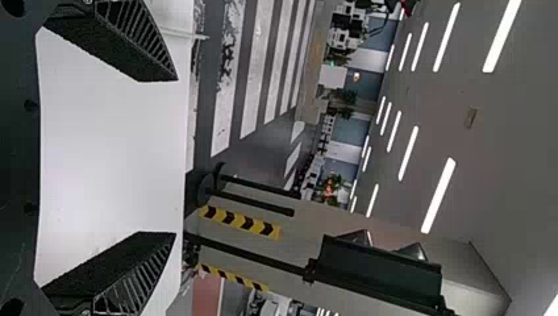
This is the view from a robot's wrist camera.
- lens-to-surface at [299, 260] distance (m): 2.61
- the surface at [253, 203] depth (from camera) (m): 2.55
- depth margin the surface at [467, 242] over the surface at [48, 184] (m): 2.61
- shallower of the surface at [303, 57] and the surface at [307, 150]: surface at [303, 57]
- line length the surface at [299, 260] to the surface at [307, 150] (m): 9.06
